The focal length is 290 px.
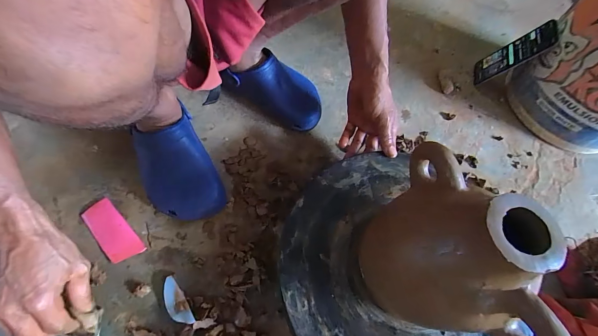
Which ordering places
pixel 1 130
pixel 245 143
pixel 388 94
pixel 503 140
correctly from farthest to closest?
pixel 503 140
pixel 245 143
pixel 388 94
pixel 1 130

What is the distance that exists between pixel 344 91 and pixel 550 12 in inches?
31.01

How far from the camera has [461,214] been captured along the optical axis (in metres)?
0.249

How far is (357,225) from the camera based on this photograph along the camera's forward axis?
396mm

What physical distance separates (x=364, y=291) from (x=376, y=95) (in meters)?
0.278

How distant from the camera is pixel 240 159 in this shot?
521 mm

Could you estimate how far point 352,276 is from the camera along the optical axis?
14.66 inches

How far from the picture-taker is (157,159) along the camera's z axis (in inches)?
17.67

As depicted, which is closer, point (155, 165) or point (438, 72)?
point (155, 165)

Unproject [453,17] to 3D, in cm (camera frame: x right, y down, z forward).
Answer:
(41.6, -40.7, 77.9)

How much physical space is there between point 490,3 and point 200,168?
0.915 meters

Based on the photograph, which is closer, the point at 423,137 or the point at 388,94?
the point at 388,94

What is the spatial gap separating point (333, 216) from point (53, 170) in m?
0.456

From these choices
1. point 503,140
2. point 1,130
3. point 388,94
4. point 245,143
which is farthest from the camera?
point 503,140

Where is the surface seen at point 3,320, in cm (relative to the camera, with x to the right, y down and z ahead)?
(-31.8, 16.4, 31.0)

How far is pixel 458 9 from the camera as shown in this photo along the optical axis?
0.794 meters

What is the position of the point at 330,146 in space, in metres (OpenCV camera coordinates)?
(0.061, -0.041, 0.555)

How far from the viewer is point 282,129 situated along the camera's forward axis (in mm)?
561

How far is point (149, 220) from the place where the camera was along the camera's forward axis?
0.460m

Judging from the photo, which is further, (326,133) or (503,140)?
(503,140)

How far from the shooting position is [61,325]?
342 mm

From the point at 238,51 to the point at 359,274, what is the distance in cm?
35.5

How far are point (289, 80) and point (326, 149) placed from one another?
5.77 inches
